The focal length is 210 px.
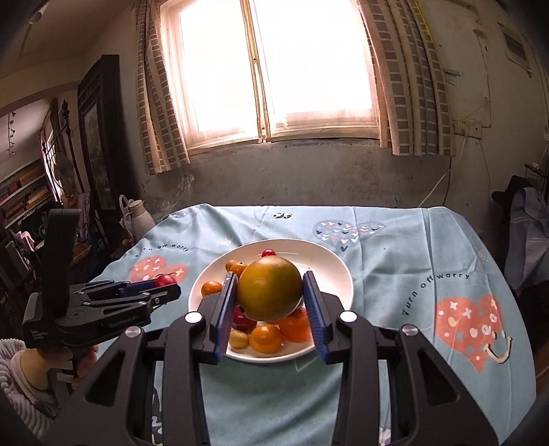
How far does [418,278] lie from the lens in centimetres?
28.6

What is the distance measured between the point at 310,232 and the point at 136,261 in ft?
1.439

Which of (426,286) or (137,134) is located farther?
(137,134)

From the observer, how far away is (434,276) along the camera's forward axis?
0.911 ft

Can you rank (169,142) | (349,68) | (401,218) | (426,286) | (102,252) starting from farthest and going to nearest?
(102,252) > (169,142) > (349,68) > (401,218) > (426,286)

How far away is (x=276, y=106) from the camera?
92.2 cm

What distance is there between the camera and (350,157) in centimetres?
90.9

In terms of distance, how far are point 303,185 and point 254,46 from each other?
0.767 metres

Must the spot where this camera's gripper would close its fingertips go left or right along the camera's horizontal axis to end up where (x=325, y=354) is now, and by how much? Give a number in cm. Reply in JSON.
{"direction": "right", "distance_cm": 1.8}

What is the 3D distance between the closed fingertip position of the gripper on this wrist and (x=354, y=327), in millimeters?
67

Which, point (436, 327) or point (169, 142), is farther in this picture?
point (169, 142)

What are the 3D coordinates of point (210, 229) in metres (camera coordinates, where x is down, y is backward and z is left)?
(0.013, -0.570, 0.172)

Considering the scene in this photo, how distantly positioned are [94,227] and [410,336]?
2.213 m

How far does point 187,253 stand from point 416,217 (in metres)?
0.556

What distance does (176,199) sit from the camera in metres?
1.161

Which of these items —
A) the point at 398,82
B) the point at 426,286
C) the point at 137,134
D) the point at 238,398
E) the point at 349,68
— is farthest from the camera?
the point at 137,134

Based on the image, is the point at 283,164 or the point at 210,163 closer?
the point at 283,164

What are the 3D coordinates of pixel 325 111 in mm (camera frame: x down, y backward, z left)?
(-522, -852, -247)

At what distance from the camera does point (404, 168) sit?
2.725 ft

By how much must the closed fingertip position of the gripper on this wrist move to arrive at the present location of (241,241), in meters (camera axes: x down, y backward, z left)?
(0.002, -0.344, 0.071)

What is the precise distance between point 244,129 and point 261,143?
0.467 feet

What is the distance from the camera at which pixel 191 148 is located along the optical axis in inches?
45.42

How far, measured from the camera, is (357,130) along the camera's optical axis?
822mm

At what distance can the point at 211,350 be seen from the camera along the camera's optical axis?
6.4cm

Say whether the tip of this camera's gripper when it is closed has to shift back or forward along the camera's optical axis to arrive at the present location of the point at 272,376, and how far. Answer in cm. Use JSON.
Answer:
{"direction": "forward", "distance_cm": 8.2}

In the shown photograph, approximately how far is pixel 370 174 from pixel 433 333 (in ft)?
2.815

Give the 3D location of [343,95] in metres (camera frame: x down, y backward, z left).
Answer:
(-0.596, -0.804, -0.331)
